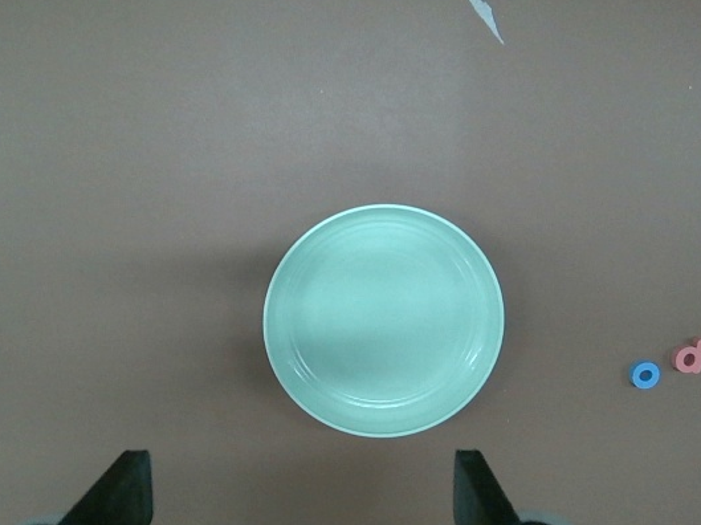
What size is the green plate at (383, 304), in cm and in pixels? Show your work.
Real size ≈ 19.6 cm
Edges: (264, 320), (502, 320)
Apparent size = 502 - 264 = 238 px
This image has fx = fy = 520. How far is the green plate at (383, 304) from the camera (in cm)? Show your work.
Depth = focal length * real size / apparent size = 520 * 19.6 / 238 = 42.8 cm
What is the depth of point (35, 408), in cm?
45.6
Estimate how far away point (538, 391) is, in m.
0.460
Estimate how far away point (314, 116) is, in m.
0.420
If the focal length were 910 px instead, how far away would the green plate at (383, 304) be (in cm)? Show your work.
Depth = focal length * real size / apparent size = 910 * 19.6 / 238 = 74.9 cm
